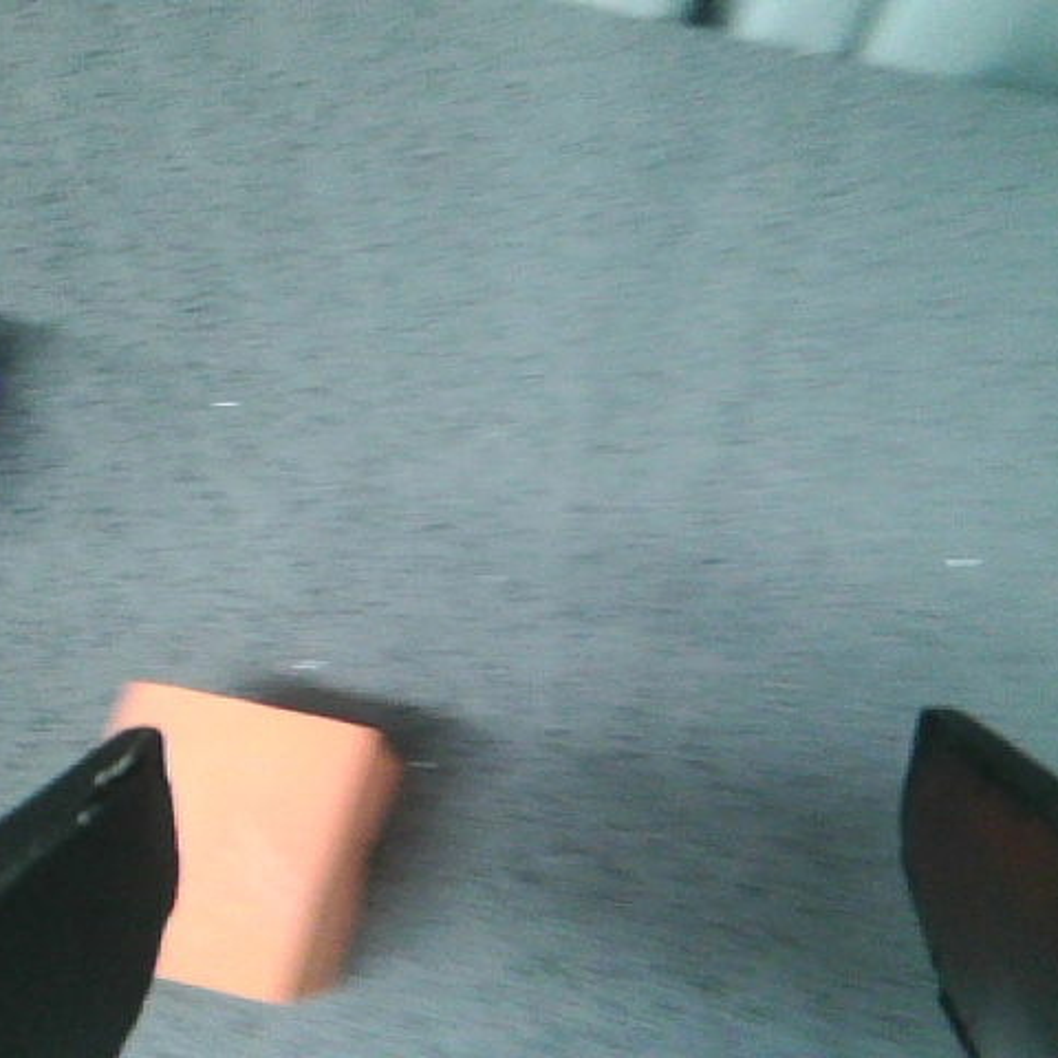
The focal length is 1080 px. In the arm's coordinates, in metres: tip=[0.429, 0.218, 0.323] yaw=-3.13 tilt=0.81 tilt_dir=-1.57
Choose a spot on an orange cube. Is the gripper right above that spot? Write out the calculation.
Orange cube: at (283, 794)
Where the gripper would land: (562, 945)
Gap right in the image ≈ -0.064 m
Gap up in the image ≈ 0.029 m
Image right, in the arm's axes = (cos(yaw), sin(yaw)) = (cos(-3.13), sin(-3.13)) = (-1.000, -0.012)
Image up, in the arm's axes = (-sin(yaw), cos(yaw)) = (0.012, -1.000)
Move = gap right × image right + gap up × image up = -0.064 × (-1.000, -0.012) + 0.029 × (0.012, -1.000) = (0.064, -0.028) m
Target = tip + move = (0.429, 0.218) + (0.064, -0.028) = (0.493, 0.190) m
Length of the move = √(0.064² + (-0.028)²) = 0.070 m
Lined up (within 0.02 m)? 0.070 ≥ 0.02, so no
